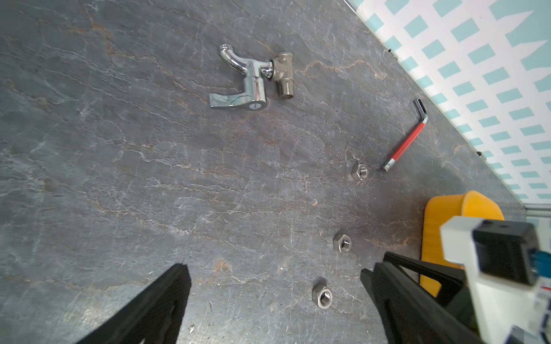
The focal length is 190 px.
- Reading the picture as a north-up map, is the chrome tap at (x=276, y=69) further south than the shiny silver hex nut at (x=358, y=168)? Answer in JSON.
- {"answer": "no"}
- To guide a person at the camera from the red-handled wrench at (x=419, y=127) to the chrome tap at (x=276, y=69), do I say go left or right? Answer in JSON.
- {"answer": "left"}
- Which direction, left or right, is a sideways-moving arm going if it passes over the red-handled wrench at (x=419, y=127) before the chrome tap at (x=276, y=69)? Answer in JSON.
- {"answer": "left"}
- If the shiny silver hex nut at (x=358, y=168) were pushed farther away from the gripper in the camera view, which side of the gripper would it end up on, left or right? Answer in JSON.
- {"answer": "right"}
- Suppose a lens blur is added that grows stronger with distance from the camera. Which of the chrome tap at (x=276, y=69) or the red-handled wrench at (x=419, y=127) would be more blurred? Answer in JSON.
- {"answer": "the red-handled wrench"}
- If a flash went off at the camera, which object would its light reach last, the red-handled wrench at (x=419, y=127) or the chrome tap at (x=276, y=69)? Answer in JSON.
- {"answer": "the red-handled wrench"}
